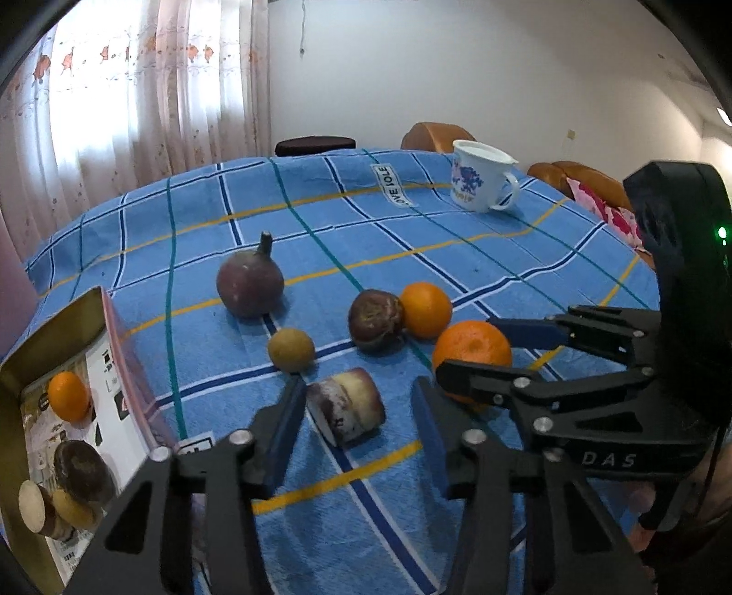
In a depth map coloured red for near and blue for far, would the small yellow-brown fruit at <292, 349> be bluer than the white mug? no
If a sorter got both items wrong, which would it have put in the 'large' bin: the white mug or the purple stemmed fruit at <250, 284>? the purple stemmed fruit
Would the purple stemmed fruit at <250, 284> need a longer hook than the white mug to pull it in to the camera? no
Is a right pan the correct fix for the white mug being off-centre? yes
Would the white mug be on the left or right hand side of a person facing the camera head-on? left
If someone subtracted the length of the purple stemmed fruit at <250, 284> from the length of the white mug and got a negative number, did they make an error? yes
